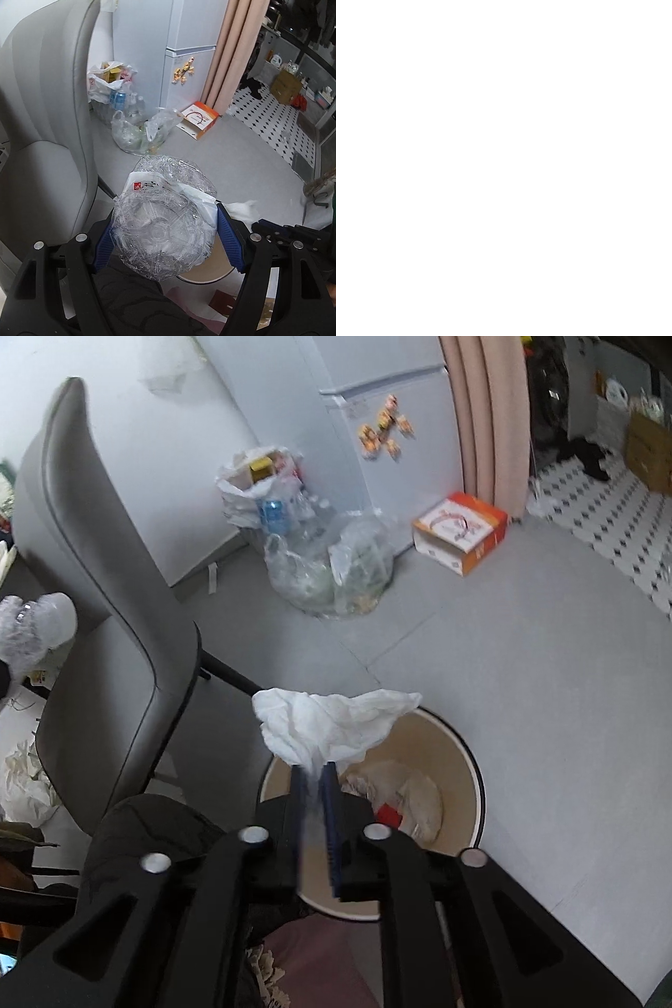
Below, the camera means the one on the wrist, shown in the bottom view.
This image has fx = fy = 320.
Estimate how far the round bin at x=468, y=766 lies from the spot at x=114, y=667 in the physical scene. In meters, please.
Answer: 0.574 meters
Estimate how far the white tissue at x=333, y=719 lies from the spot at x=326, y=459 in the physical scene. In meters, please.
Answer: 0.856 meters
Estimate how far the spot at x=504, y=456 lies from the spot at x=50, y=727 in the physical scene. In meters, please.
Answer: 1.392 meters
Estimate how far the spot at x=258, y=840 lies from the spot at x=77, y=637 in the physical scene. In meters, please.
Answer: 0.810 meters
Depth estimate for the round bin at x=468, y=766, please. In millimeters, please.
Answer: 281 millimeters
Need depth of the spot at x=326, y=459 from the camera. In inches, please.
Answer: 29.1 inches
